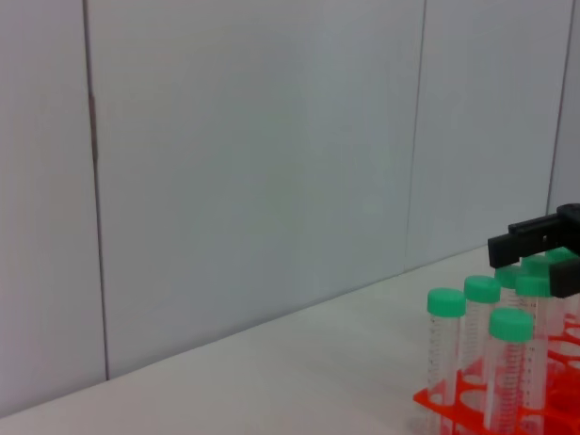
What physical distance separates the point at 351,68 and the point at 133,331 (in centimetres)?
32.0

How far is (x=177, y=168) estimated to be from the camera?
0.46 m

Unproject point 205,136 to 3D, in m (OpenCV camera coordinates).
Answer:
(-0.069, -0.066, 0.472)

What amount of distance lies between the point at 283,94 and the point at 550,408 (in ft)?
1.07

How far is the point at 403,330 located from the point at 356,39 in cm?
28.6

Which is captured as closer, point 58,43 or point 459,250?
point 58,43

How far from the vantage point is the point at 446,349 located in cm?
32.5

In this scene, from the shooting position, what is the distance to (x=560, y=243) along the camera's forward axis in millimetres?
367

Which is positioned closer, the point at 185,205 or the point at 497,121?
the point at 185,205

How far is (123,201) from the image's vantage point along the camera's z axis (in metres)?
0.44

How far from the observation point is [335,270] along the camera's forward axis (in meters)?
0.62

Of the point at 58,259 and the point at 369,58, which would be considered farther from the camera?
the point at 369,58

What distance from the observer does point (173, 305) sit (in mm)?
490

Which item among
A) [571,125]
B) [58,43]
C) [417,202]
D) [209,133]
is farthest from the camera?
[571,125]

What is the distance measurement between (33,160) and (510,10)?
1.984 feet

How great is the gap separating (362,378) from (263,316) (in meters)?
0.14

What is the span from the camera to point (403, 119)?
63.7cm

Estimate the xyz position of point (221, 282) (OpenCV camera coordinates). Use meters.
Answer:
(-0.062, 0.059, 0.519)

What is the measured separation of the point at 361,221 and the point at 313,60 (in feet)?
0.61

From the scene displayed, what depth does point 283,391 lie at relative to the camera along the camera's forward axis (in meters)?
0.44

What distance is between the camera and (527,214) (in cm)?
89.1

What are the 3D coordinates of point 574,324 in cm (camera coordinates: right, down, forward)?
(21.6, 8.1, 44.0)

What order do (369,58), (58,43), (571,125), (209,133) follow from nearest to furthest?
(58,43) < (209,133) < (369,58) < (571,125)
